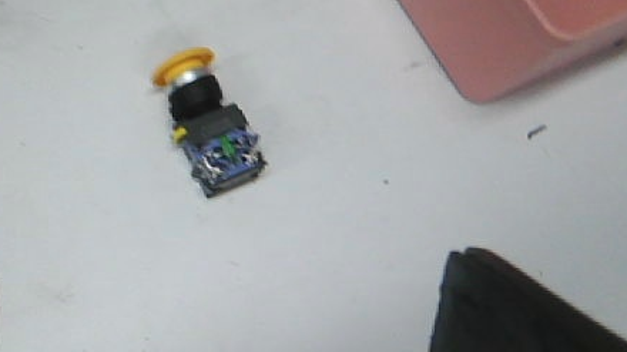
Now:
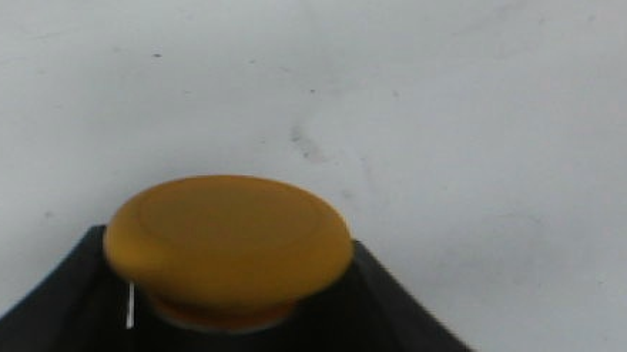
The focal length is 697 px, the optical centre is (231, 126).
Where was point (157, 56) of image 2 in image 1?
[82, 49]
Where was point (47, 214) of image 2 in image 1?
[28, 144]
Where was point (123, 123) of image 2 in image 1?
[68, 87]
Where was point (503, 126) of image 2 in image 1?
[293, 56]
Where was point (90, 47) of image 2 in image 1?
[42, 50]
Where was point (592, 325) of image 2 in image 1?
[378, 157]
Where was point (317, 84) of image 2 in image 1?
[179, 51]
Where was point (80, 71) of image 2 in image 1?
[38, 64]
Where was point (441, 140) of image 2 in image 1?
[259, 69]
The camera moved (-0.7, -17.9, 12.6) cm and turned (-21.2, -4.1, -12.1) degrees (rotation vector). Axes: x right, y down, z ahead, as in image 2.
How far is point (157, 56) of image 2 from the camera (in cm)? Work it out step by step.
Same point in image 1: (82, 49)
Lens distortion: small
Without the rotation = (82, 49) rotated by (21.2, 4.1, 12.1) degrees = (169, -262)
Disparity in y = -262 - 56 = -318 px
Pixels from centre = -262 - 126 = -388 px
Depth = (focal length * move down - pixels from centre * move ahead) / disparity = (697 * (-17.9) - (-388) * 12.6) / (-318) = (-12476.3 - (-4888.8)) / (-318) = -7587.5 / (-318) = 23.9 cm
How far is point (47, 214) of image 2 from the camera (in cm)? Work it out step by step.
Same point in image 1: (28, 144)
Lens distortion: small
Without the rotation = (28, 144) rotated by (21.2, 4.1, 12.1) degrees = (98, -161)
Disparity in y = -161 - 214 = -375 px
Pixels from centre = -161 - 126 = -287 px
Depth = (focal length * move down - pixels from centre * move ahead) / disparity = (697 * (-17.9) - (-287) * 12.6) / (-375) = (-12476.3 - (-3616.2)) / (-375) = -8860.1 / (-375) = 23.6 cm
